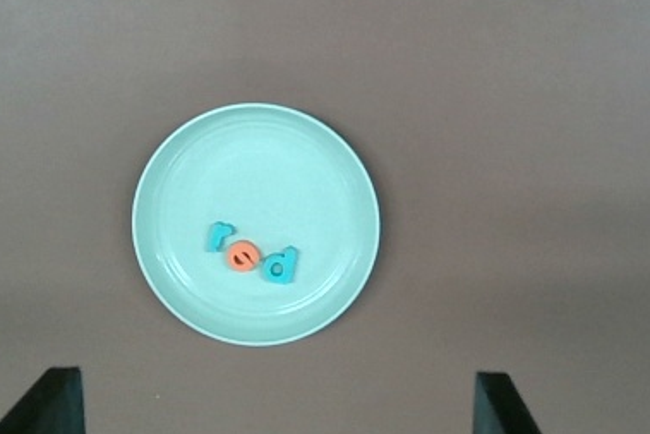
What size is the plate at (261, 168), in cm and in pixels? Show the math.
Real size ~ 19.9 cm
Opposite edges: (169, 137), (342, 311)
Size in pixels = sqrt((342 - 169)**2 + (311 - 137)**2) = 245 px
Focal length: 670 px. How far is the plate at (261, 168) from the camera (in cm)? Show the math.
Depth = focal length * real size / size in pixels = 670 * 19.9 / 245 = 54.4 cm
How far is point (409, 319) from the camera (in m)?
0.56
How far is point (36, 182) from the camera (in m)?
0.56
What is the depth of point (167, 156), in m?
0.53
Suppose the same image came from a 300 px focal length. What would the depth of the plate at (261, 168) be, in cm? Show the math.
Depth = focal length * real size / size in pixels = 300 * 19.9 / 245 = 24.4 cm
